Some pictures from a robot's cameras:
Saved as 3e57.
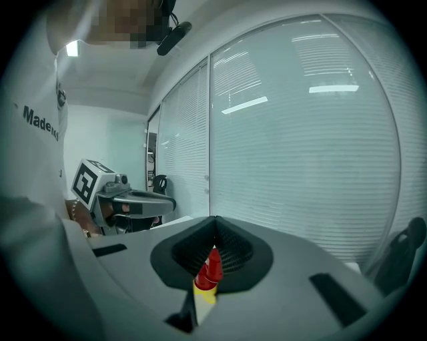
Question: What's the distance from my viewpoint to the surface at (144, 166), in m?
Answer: 2.0 meters

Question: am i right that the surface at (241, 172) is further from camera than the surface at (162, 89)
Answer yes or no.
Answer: no

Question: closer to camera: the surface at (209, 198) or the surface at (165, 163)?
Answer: the surface at (209, 198)

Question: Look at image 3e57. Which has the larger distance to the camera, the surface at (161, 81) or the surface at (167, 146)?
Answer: the surface at (161, 81)

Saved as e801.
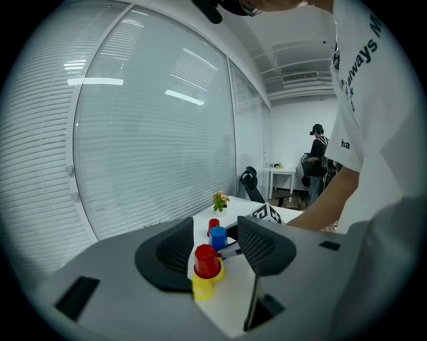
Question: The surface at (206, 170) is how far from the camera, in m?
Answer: 0.7 meters

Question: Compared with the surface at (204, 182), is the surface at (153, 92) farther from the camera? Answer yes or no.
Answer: no

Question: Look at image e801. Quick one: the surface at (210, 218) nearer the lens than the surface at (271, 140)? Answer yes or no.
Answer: yes

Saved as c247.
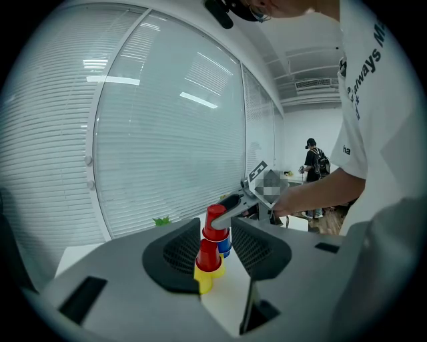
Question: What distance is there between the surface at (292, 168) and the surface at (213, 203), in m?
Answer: 2.6 meters

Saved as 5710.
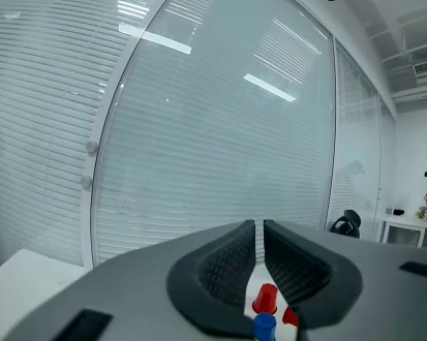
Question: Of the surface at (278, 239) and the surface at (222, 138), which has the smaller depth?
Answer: the surface at (278, 239)

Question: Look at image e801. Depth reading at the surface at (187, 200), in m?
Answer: 0.6 meters

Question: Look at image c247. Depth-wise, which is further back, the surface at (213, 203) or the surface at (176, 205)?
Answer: the surface at (213, 203)

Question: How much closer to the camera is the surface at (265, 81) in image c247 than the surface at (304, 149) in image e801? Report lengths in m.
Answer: 0.8 meters

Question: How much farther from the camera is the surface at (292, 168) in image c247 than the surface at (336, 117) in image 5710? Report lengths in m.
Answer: 1.6 meters

